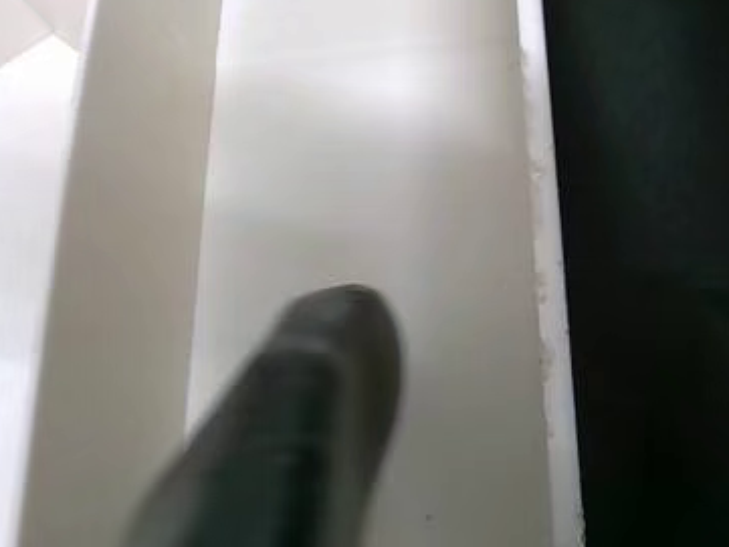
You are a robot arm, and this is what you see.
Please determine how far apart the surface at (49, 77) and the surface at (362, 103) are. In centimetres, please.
7.7 centimetres.
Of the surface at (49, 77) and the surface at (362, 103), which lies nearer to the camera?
The surface at (362, 103).
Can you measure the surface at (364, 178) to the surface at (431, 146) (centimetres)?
1.4 centimetres.
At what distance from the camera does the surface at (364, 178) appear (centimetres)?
15.5 centimetres.
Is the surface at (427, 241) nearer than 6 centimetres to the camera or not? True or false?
False.
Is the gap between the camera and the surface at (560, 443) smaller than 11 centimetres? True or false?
True.
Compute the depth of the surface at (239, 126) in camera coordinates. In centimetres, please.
16.7 centimetres.
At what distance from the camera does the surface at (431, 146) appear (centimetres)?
15.2 centimetres.
